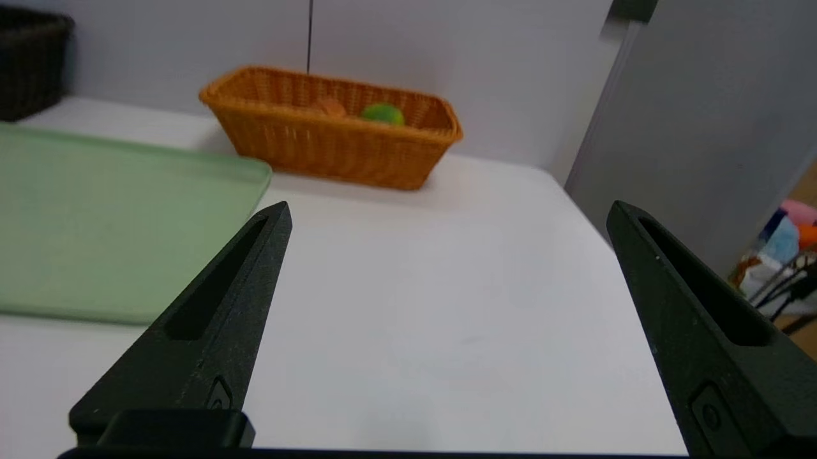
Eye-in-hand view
**Question:** What is the real-world size of the orange basket at its longest?
(a) 252 mm
(b) 127 mm
**Answer:** a

**Question:** Along the viewing direction, how far away is the orange basket?
(a) 2797 mm
(b) 841 mm
(c) 461 mm
(d) 1534 mm
**Answer:** c

